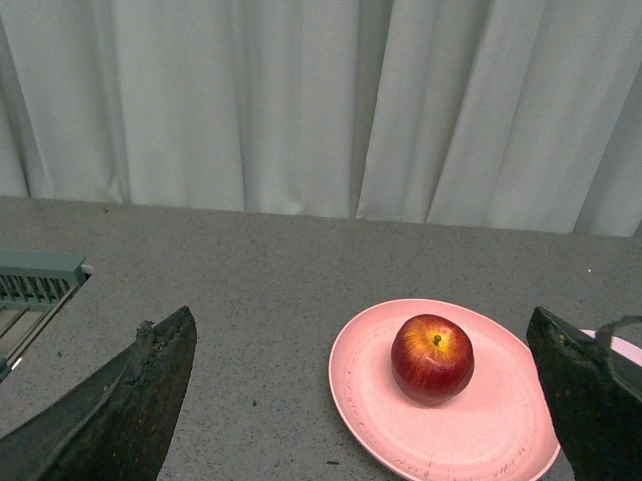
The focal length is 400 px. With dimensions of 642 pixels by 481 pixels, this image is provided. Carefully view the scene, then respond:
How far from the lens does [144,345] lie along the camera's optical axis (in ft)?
0.266

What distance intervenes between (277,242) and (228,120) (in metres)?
0.208

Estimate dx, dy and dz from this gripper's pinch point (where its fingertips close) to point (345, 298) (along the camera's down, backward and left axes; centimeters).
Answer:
(5.1, -43.5, -2.4)

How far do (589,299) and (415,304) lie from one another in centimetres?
27.9

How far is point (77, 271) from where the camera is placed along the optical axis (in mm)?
568

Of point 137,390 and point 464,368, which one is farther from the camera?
point 464,368

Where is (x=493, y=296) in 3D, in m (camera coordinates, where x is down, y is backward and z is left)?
(0.069, -0.559, -0.242)

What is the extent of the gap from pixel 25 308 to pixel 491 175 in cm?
75.1

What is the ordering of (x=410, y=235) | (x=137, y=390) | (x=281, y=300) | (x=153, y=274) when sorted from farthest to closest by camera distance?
(x=410, y=235)
(x=153, y=274)
(x=281, y=300)
(x=137, y=390)

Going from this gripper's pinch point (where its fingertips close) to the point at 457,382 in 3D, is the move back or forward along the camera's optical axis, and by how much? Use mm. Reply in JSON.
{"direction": "forward", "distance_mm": 259}

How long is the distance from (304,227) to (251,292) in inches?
7.35

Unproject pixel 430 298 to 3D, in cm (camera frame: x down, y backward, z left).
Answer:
(7.1, -54.7, -15.1)

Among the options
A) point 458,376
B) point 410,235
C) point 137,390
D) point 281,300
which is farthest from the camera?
point 410,235

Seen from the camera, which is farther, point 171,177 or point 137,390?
point 171,177

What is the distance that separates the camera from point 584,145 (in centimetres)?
63.4

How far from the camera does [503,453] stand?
36.0 cm

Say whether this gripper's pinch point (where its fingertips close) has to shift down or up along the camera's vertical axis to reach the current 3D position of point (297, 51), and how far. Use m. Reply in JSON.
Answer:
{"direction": "up", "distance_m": 0.301}

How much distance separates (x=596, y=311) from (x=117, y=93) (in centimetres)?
77.9

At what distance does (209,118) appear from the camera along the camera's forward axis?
2.077 feet

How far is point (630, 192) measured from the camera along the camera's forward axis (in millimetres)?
685

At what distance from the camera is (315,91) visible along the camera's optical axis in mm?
601

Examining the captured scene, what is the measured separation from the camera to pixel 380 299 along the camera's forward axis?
53.8 cm

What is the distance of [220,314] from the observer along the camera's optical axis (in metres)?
0.501

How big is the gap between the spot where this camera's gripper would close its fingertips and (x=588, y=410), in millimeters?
51

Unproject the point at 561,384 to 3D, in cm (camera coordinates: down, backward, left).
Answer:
(3.0, -8.6, -5.2)

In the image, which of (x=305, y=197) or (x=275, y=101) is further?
(x=305, y=197)

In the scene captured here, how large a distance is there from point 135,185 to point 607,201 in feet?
2.744
